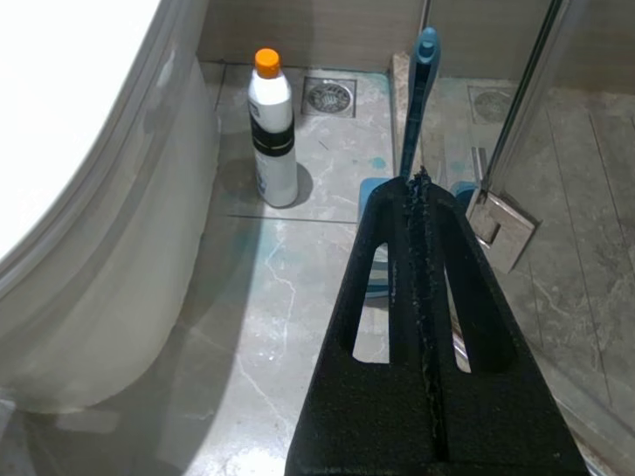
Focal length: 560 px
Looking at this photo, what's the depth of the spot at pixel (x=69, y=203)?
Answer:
370 mm.
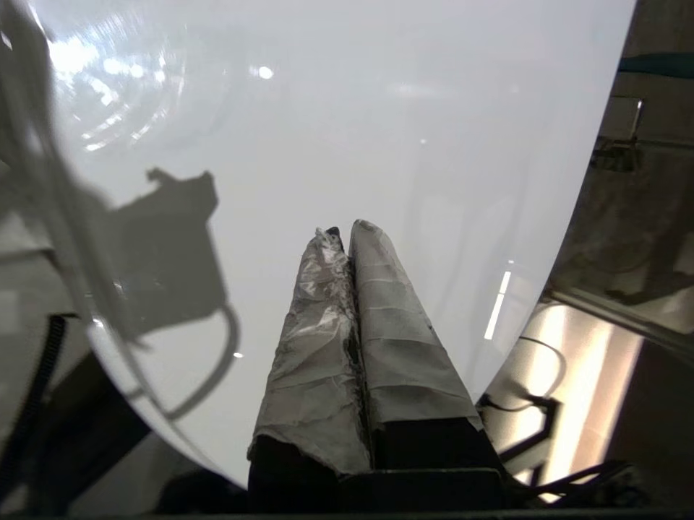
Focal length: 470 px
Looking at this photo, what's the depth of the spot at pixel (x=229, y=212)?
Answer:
226 mm.
